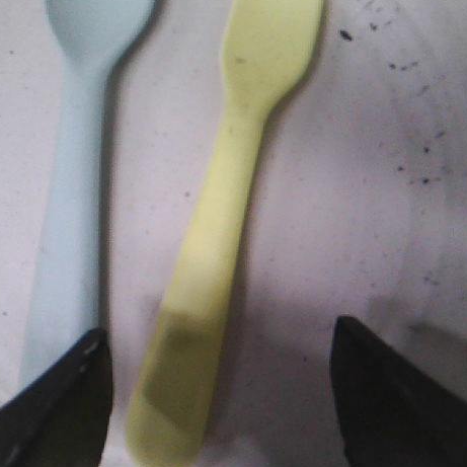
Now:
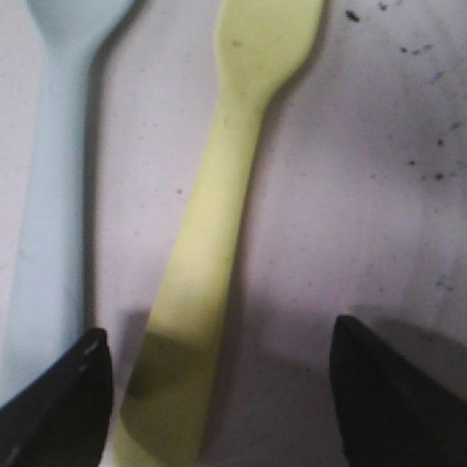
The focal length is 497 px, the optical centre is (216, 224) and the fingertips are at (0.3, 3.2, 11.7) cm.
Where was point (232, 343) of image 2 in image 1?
[235, 334]
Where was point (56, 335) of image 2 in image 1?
[72, 326]
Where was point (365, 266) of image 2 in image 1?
[357, 264]
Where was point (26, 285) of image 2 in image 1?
[46, 279]
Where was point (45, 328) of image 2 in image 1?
[62, 320]
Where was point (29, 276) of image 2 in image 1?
[49, 271]
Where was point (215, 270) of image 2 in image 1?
[219, 267]
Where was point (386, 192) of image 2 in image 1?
[377, 196]
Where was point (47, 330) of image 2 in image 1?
[64, 322]
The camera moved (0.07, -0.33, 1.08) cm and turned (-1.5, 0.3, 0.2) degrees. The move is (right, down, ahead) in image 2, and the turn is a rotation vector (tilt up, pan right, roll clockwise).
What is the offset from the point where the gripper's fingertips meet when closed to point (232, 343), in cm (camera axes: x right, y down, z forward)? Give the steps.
Match in image 1: (235, 334)
Lens distortion: small
Corrected for the turn = (235, 334) rotated by (1.5, -0.3, -0.2) degrees = (233, 320)
Parallax in y = 320 - 343 = -23 px
Pixels from centre = 320 - 224 = 96 px
Depth = (focal length * move down - pixels from centre * move ahead) / parallax = (497 * (-0.33) - 96 * 1.08) / (-23) = (-164.01 - 103.68) / (-23) = -267.69 / (-23) = 11.6 cm
Right of the camera = (x - centre x) * depth / focal length = (232 - 216) * 11.6 / 497 = 0.4 cm
Down from the camera = (y - centre y) * depth / focal length = (343 - 224) * 11.6 / 497 = 2.8 cm
Offset = (right, down, depth) - fingertips = (0.4, 2.8, 11.6) - (0.3, 3.2, 11.7) = (0.1, -0.4, -0.1) cm
Between the fingers? yes
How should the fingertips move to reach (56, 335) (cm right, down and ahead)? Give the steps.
Match in image 1: (72, 326)
Lens distortion: small
Corrected for the turn = (72, 326) rotated by (1.5, -0.3, -0.2) degrees = (70, 313)
Parallax in y = 313 - 335 = -22 px
Pixels from centre = 313 - 224 = 89 px
Depth = (focal length * move down - pixels from centre * move ahead) / parallax = (497 * (-0.33) - 89 * 1.08) / (-22) = (-164.01 - 96.12) / (-22) = -260.13 / (-22) = 11.8 cm
Right of the camera = (x - centre x) * depth / focal length = (56 - 216) * 11.8 / 497 = -3.8 cm
Down from the camera = (y - centre y) * depth / focal length = (335 - 224) * 11.8 / 497 = 2.6 cm
Offset = (right, down, depth) - fingertips = (-3.8, 2.6, 11.8) - (0.3, 3.2, 11.7) = (-4.1, -0.6, 0.1) cm
Between the fingers? maybe
